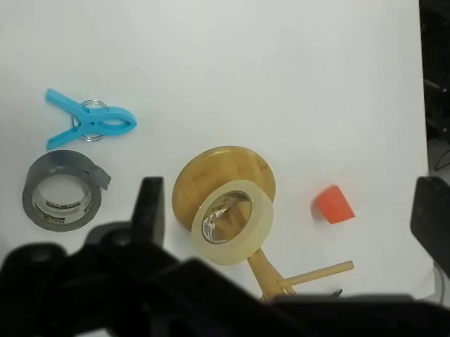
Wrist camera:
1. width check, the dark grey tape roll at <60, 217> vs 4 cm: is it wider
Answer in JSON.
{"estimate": true}
